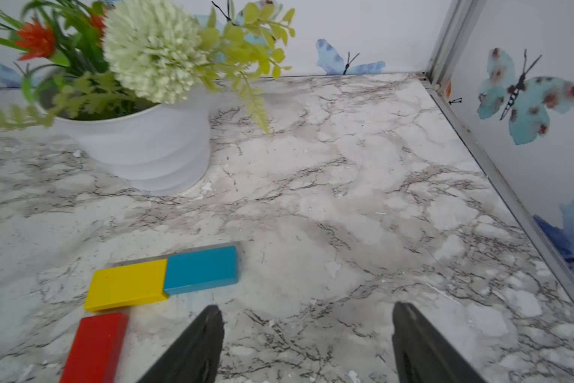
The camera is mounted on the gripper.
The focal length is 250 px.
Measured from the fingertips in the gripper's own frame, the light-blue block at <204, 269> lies 8.8 cm left, 8.0 cm down and 10.2 cm forward.
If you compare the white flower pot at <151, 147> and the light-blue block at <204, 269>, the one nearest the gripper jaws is the light-blue block.
